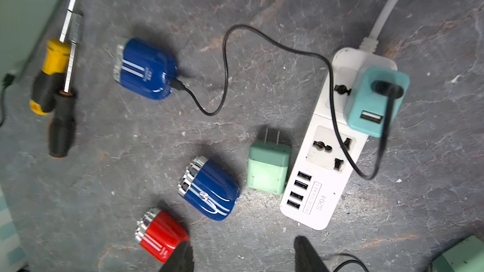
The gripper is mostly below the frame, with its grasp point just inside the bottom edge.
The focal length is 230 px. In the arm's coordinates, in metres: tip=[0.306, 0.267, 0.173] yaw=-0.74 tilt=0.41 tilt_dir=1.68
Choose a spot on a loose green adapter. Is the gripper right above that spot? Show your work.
Loose green adapter: at (268, 163)
Spot straight below the gripper: (287, 158)
Error right in the picture ≈ -0.019 m
Error up in the picture ≈ -0.006 m
Picture right, in the arm's axes = (cos(yaw), sin(yaw)) = (cos(-0.74), sin(-0.74)) = (0.738, -0.674)
Picture up, in the arm's axes = (-sin(yaw), cos(yaw)) = (0.674, 0.738)
Move = error right × picture right + error up × picture up = -0.019 × (0.738, -0.674) + (-0.006) × (0.674, 0.738) = (-0.018, 0.008) m
Goal = tip + move = (0.306, 0.267) + (-0.018, 0.008) = (0.288, 0.275) m
Distance to move = √((-0.018)² + 0.008²) = 0.01970 m
Lined up (within 0.02 m)? 0.01970 < 0.02, so yes
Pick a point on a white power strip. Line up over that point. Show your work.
White power strip: at (326, 160)
Spot straight below the gripper: (287, 158)
Error right in the picture ≈ 0.037 m
Error up in the picture ≈ 0.004 m
Picture right, in the arm's axes = (cos(yaw), sin(yaw)) = (cos(-0.74), sin(-0.74)) = (0.738, -0.674)
Picture up, in the arm's axes = (-sin(yaw), cos(yaw)) = (0.674, 0.738)
Move = error right × picture right + error up × picture up = 0.037 × (0.738, -0.674) + 0.004 × (0.674, 0.738) = (0.030, -0.022) m
Goal = tip + move = (0.306, 0.267) + (0.030, -0.022) = (0.336, 0.245) m
Distance to move = √(0.030² + (-0.022)²) = 0.037 m
Lined up to begin with (within 0.02 m)? 0.037 ≥ 0.02, so no
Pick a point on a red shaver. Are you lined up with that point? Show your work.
Red shaver: at (161, 235)
Spot straight below the gripper: (287, 158)
Error right in the picture ≈ -0.159 m
Error up in the picture ≈ -0.114 m
Picture right, in the arm's axes = (cos(yaw), sin(yaw)) = (cos(-0.74), sin(-0.74)) = (0.738, -0.674)
Picture up, in the arm's axes = (-sin(yaw), cos(yaw)) = (0.674, 0.738)
Move = error right × picture right + error up × picture up = -0.159 × (0.738, -0.674) + (-0.114) × (0.674, 0.738) = (-0.194, 0.023) m
Goal = tip + move = (0.306, 0.267) + (-0.194, 0.023) = (0.112, 0.290) m
Distance to move = √((-0.194)² + 0.023²) = 0.195 m
Lined up (within 0.02 m)? 0.195 ≥ 0.02, so no
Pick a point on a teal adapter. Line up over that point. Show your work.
Teal adapter: at (378, 100)
Spot straight below the gripper: (287, 158)
Error right in the picture ≈ 0.064 m
Error up in the picture ≈ 0.059 m
Picture right, in the arm's axes = (cos(yaw), sin(yaw)) = (cos(-0.74), sin(-0.74)) = (0.738, -0.674)
Picture up, in the arm's axes = (-sin(yaw), cos(yaw)) = (0.674, 0.738)
Move = error right × picture right + error up × picture up = 0.064 × (0.738, -0.674) + 0.059 × (0.674, 0.738) = (0.087, 0.000) m
Goal = tip + move = (0.306, 0.267) + (0.087, 0.000) = (0.393, 0.267) m
Distance to move = √(0.087² + 0.000²) = 0.087 m
Lined up to begin with (within 0.02 m)? 0.087 ≥ 0.02, so no
